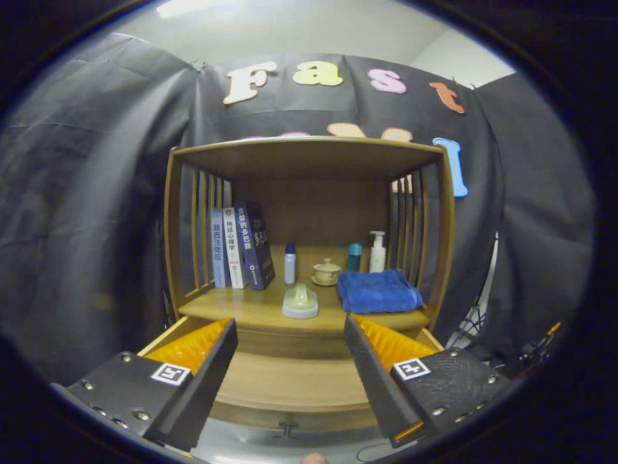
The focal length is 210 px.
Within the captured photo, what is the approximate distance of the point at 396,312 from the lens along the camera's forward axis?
1.320 feet

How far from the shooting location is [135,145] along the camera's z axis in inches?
18.99

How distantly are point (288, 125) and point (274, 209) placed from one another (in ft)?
1.38

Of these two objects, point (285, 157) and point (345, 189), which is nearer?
point (285, 157)

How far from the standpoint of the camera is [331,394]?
0.28m

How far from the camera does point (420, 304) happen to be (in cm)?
39.8

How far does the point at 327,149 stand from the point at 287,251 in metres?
0.36

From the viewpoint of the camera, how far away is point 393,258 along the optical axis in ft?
2.11

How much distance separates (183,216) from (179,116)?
1.830 ft

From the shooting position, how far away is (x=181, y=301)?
0.38 metres

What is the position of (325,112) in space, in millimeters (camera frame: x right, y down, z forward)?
(82, -579, 756)

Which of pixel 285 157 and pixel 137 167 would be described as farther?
pixel 137 167

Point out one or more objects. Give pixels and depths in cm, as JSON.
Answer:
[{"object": "pale domed plastic lid", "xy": [300, 301], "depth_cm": 40.3}, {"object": "pulled-out wooden drawer", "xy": [292, 386], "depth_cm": 29.7}, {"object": "folded blue towel", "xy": [378, 291], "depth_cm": 42.4}, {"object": "cream lidded teacup", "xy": [326, 272], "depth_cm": 59.3}, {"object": "white pump bottle", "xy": [377, 252], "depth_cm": 61.5}, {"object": "small white bottle", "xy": [290, 263], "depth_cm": 60.9}]

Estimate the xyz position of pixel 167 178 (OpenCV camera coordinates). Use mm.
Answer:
(-284, -129, 348)

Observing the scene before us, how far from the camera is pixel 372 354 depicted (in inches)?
3.51

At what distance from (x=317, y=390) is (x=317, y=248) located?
1.646ft

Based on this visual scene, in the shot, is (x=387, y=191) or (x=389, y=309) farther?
(x=387, y=191)

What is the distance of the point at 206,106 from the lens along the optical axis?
29.89 inches
